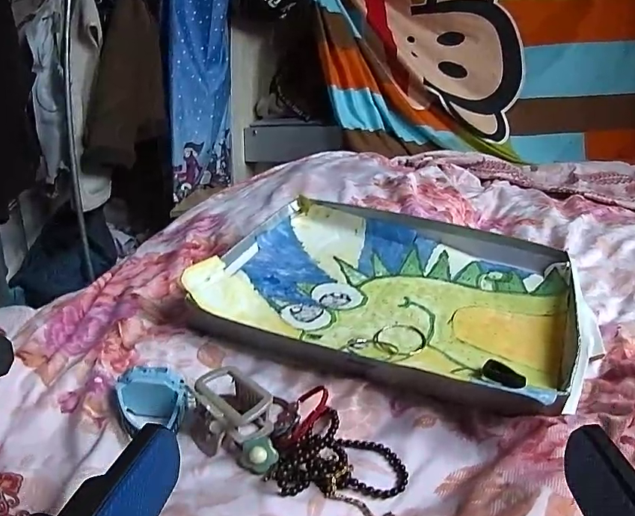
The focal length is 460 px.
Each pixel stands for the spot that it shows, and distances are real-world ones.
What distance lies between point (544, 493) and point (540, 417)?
0.279 feet

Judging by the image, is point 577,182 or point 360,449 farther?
point 577,182

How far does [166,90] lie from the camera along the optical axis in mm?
1191

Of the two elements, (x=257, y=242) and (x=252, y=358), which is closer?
(x=252, y=358)

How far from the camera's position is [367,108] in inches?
55.81

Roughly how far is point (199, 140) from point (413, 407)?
3.720 feet

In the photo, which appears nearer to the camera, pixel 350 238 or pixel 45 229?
pixel 350 238

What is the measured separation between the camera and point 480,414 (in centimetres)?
32.8

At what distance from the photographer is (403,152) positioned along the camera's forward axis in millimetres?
1434

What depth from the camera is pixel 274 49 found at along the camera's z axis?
5.463 ft

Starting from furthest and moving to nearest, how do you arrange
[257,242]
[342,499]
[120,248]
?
1. [120,248]
2. [257,242]
3. [342,499]

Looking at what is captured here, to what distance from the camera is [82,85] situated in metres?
1.03

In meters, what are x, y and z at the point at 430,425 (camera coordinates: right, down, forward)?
(0.084, 0.126, 0.325)

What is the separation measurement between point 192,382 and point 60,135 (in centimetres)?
99.1

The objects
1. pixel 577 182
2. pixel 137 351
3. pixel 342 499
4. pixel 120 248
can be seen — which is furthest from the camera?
pixel 120 248

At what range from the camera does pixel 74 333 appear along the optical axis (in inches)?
16.33

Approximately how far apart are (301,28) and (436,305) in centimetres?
137.8

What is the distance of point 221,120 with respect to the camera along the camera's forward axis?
1408mm

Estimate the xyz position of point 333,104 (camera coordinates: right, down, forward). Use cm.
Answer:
(4.4, -48.1, 138.5)

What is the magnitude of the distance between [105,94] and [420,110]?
1.02 metres

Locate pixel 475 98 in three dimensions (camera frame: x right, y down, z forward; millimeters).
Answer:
(560, -594, 1542)

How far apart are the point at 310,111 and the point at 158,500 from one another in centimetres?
154.9

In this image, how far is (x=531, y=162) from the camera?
1.45 metres
